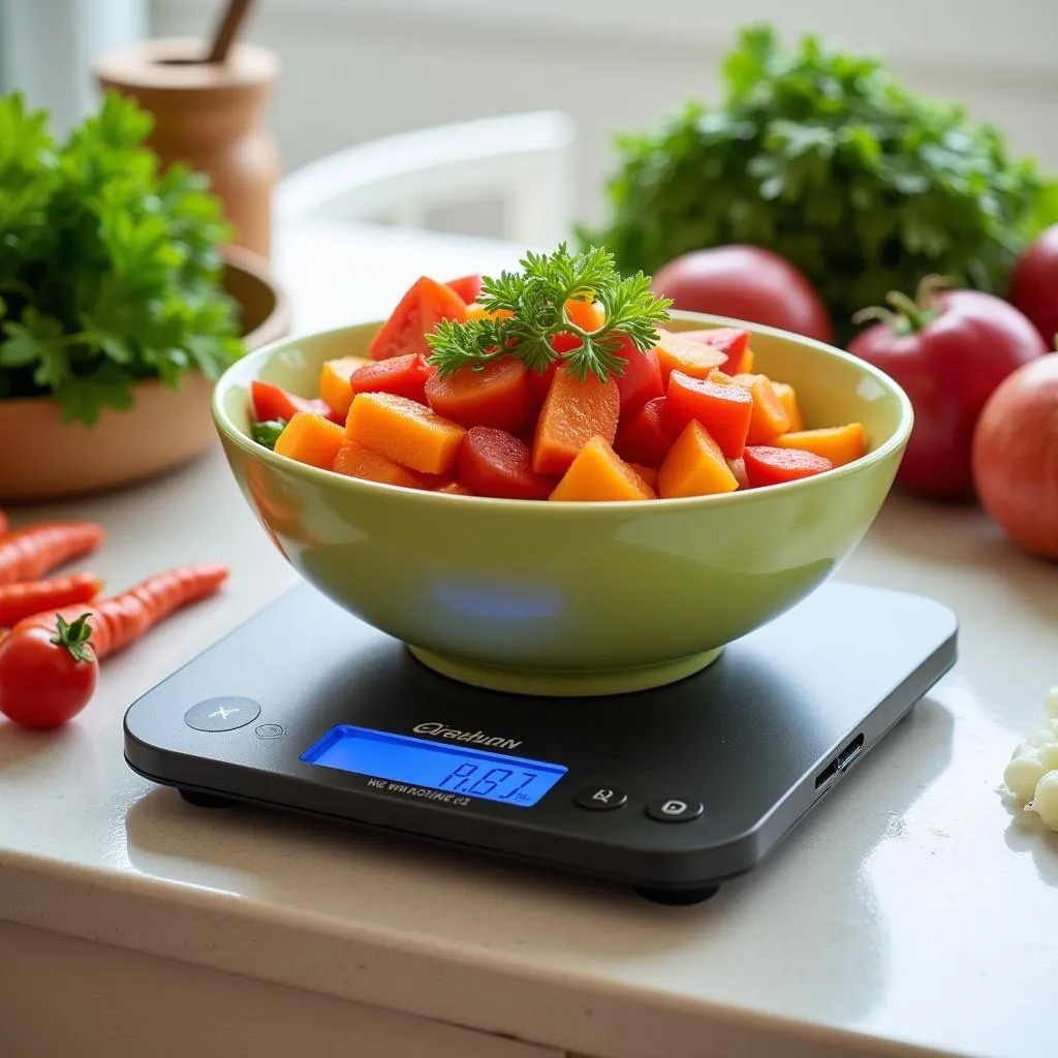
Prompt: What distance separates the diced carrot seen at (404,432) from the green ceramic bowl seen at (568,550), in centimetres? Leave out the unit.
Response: 6

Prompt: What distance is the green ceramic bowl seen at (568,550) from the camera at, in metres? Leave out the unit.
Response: 0.67

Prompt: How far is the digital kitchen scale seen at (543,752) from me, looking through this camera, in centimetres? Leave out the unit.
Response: 70

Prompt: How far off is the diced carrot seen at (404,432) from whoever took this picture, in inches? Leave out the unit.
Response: 27

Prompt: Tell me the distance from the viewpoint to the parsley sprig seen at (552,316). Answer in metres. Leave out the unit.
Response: 0.71

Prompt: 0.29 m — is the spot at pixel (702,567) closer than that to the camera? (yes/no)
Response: No

